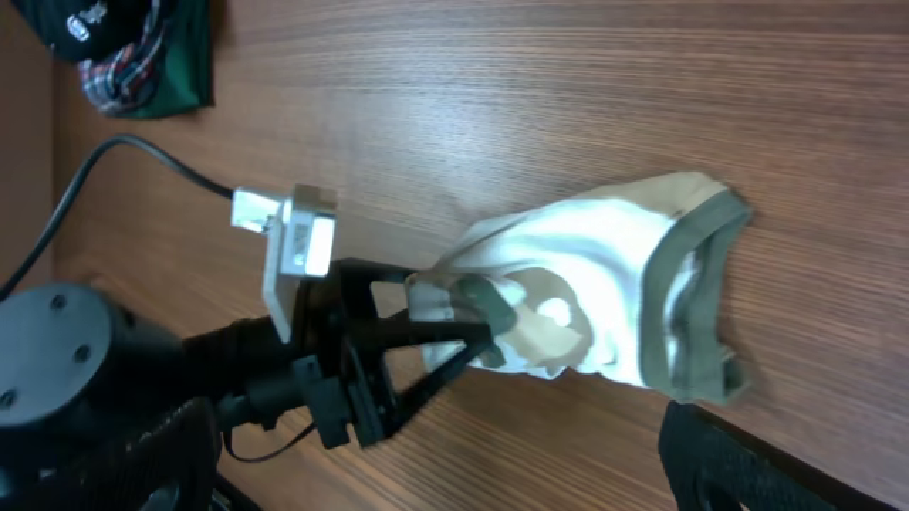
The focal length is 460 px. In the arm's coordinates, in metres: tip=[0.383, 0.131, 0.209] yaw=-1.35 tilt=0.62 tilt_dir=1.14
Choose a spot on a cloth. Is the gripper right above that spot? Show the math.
Cloth: at (611, 290)
Going straight down, the gripper lands at: (619, 297)
Offset right in the picture ≈ -0.003 m
Offset up in the picture ≈ 0.004 m
Picture right, in the arm's axes = (cos(yaw), sin(yaw)) = (cos(-1.35), sin(-1.35)) = (0.219, -0.976)
Picture up, in the arm's axes = (-sin(yaw), cos(yaw)) = (0.976, 0.219)
Move = offset right × picture right + offset up × picture up = -0.003 × (0.219, -0.976) + 0.004 × (0.976, 0.219) = (0.003, 0.004) m
New position = tip + move = (0.383, 0.131) + (0.003, 0.004) = (0.386, 0.135) m
Distance to move = √(0.003² + 0.004²) = 0.005 m
Lined up (within 0.02 m)? 0.005 < 0.02, so yes
